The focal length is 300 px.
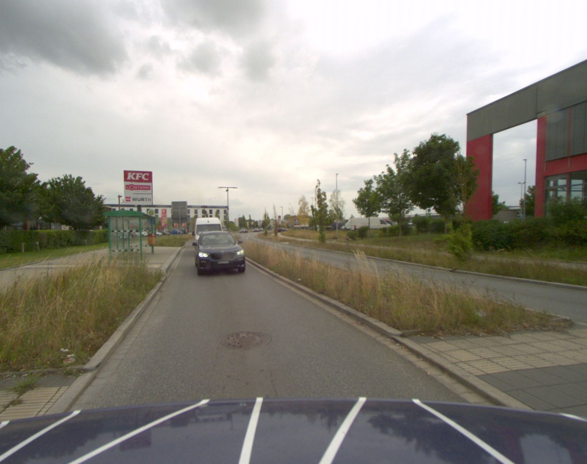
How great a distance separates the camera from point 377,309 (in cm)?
550

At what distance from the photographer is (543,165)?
2521 cm

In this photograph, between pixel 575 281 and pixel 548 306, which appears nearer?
pixel 548 306

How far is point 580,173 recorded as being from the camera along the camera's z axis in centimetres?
2659

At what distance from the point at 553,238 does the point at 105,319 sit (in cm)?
2061

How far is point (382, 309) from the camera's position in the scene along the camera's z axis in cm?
546

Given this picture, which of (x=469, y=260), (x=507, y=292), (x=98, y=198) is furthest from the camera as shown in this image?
(x=98, y=198)

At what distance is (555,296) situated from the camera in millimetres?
8424

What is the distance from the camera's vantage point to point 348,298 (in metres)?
6.33

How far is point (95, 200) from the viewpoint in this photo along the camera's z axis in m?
26.8

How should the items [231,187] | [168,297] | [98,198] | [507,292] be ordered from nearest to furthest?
[168,297] → [507,292] → [98,198] → [231,187]

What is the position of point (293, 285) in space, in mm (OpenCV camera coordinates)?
(-72, 1572, 8798)

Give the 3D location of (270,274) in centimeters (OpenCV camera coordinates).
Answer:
(-97, 159, 1132)

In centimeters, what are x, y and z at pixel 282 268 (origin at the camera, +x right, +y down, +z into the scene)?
(-46, 129, 1060)

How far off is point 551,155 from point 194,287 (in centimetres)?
2727

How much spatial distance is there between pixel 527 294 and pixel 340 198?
3399cm

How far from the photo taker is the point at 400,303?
4.97 metres

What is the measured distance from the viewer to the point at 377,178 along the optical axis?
29470mm

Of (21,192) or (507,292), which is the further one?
(21,192)

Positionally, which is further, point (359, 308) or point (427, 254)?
point (427, 254)

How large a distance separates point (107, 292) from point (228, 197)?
34347 mm

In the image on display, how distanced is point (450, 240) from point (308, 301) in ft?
33.1

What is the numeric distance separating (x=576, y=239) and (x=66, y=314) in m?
21.6
